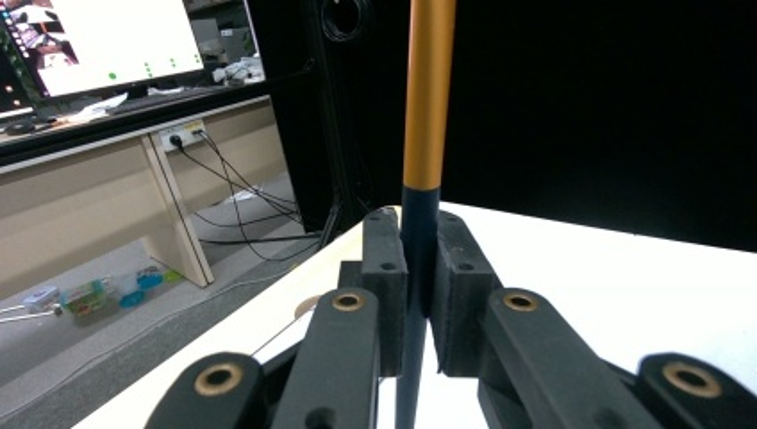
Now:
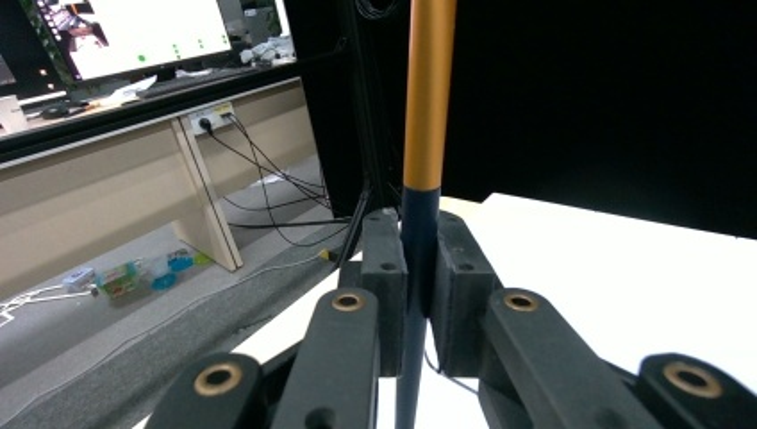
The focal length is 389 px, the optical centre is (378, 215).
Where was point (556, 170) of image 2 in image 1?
[511, 183]
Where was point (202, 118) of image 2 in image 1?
[173, 135]
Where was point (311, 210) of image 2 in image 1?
[284, 225]
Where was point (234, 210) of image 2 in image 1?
[206, 226]
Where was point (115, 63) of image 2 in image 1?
[84, 80]
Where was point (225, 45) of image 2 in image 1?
[198, 64]
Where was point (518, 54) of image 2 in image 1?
[472, 76]
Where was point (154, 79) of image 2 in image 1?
[124, 97]
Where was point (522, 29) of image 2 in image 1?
[474, 53]
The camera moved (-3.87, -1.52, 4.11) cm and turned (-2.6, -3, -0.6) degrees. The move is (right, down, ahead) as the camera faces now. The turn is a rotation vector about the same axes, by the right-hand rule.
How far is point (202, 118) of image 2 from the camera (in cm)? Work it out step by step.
Same point in image 1: (173, 135)
Lens distortion: small
With the camera's turn undone = (173, 135) rotated by (2.6, 3, 0.6) degrees = (197, 117)
Shift in x = 197 - 202 = -5 px, too small to triangulate
Depth by eye ~ 135.9 cm
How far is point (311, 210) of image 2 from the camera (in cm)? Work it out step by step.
Same point in image 1: (284, 225)
Lens distortion: small
With the camera's turn undone = (284, 225) rotated by (2.6, 3, 0.6) degrees = (305, 206)
Shift in x = 305 - 311 = -6 px, too small to triangulate
Depth by eye ~ 205.3 cm
